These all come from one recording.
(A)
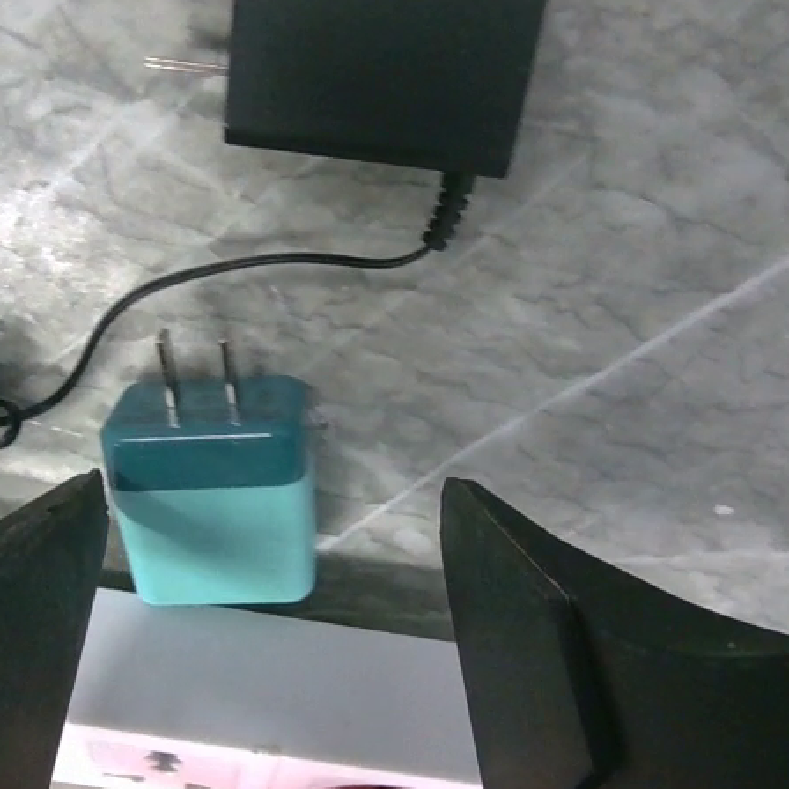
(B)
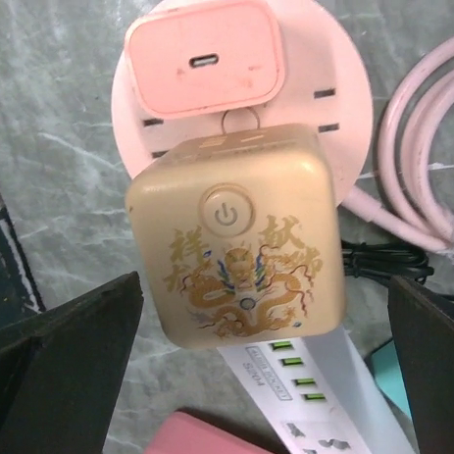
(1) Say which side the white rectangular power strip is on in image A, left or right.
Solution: left
